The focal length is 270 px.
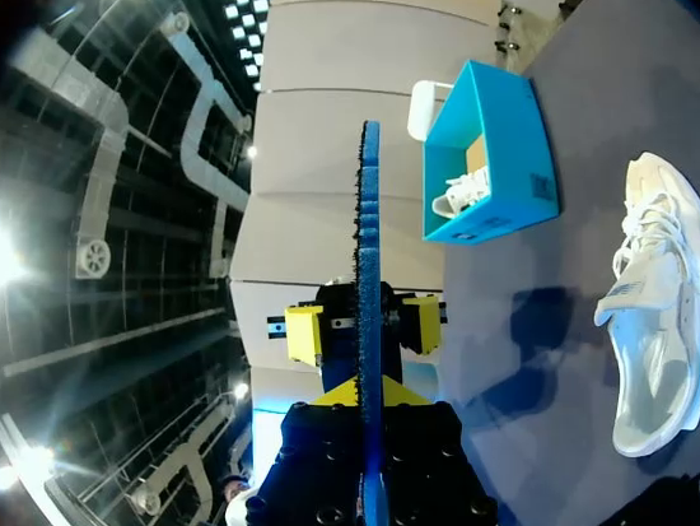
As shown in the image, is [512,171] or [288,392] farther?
[288,392]

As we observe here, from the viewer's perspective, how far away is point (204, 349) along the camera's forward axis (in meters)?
4.773

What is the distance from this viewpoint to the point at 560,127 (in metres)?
0.302

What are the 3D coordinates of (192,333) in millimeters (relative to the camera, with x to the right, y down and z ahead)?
(-3184, 1336, 4589)

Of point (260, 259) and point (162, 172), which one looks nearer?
point (260, 259)

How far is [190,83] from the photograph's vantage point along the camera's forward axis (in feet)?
10.873

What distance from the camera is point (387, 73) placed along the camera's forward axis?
62.57 inches

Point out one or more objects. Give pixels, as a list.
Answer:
- shoe (667, 311)
- insole (368, 284)

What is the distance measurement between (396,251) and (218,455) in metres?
6.206

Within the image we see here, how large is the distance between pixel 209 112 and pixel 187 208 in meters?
1.919

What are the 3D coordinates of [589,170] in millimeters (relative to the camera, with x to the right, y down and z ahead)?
(337, -143, 251)

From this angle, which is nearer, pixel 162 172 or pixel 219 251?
pixel 162 172

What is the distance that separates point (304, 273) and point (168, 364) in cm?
401.3

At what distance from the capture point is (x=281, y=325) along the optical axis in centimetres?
19.7

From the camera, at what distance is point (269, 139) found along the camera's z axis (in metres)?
1.780

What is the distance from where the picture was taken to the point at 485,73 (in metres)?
0.354

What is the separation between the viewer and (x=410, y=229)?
1.792 metres

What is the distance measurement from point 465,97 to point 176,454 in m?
5.907
